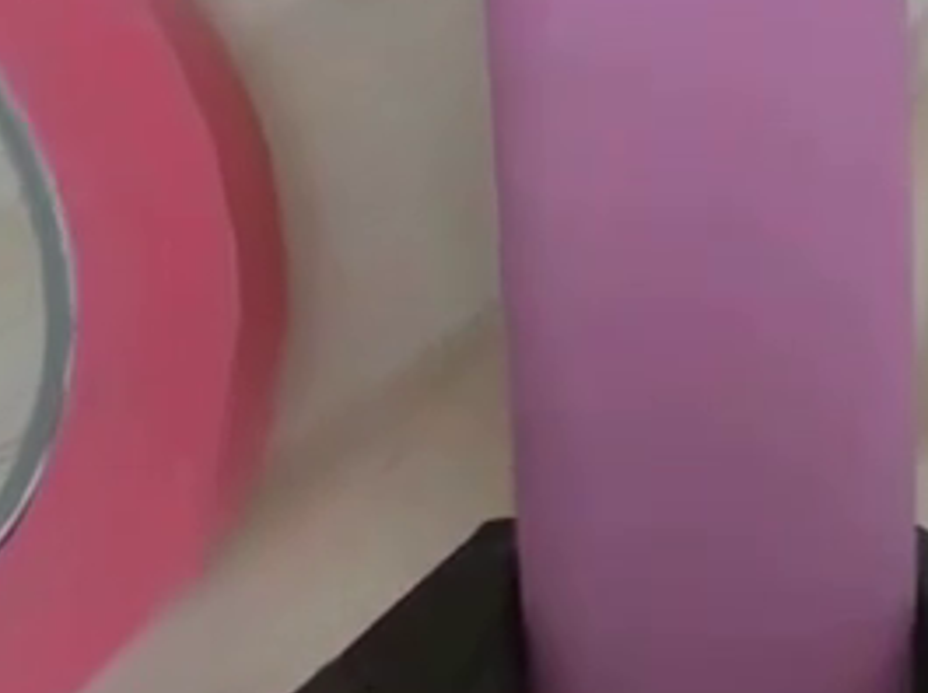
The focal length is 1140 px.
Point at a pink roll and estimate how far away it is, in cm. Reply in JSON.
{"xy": [691, 264], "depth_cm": 8.0}
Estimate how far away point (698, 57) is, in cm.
8.0
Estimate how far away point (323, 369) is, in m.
0.148
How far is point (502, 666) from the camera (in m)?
0.080
